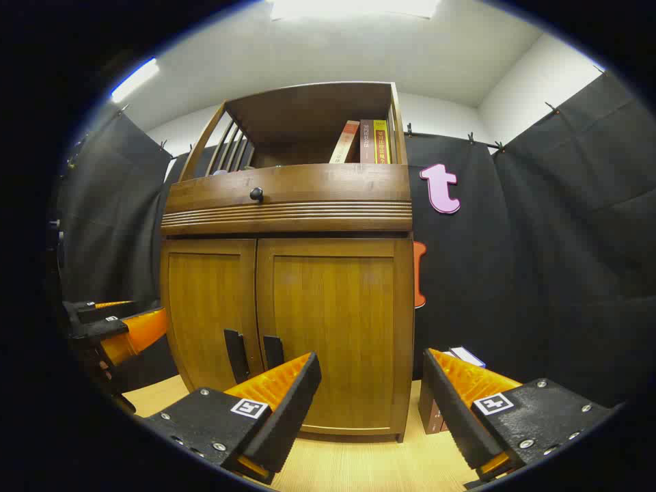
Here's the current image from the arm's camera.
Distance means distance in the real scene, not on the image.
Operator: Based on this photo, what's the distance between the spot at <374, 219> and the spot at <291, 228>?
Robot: 14.5 cm
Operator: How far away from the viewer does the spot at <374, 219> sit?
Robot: 36.4 cm
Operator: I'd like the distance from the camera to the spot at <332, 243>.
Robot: 37.4 cm
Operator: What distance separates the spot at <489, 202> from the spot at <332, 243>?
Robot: 88.5 cm
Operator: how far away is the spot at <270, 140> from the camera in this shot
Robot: 83.4 cm
